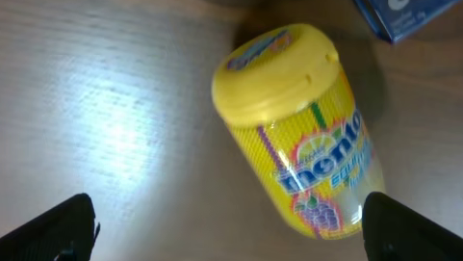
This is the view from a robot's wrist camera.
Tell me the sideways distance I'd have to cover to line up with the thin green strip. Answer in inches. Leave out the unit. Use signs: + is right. 1.4
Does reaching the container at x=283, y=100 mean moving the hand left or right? right
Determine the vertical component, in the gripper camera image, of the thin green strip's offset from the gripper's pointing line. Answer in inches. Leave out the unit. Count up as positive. 0.7
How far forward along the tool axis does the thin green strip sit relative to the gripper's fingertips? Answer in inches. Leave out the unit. 1.5
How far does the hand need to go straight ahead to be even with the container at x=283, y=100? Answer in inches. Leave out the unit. 1.6
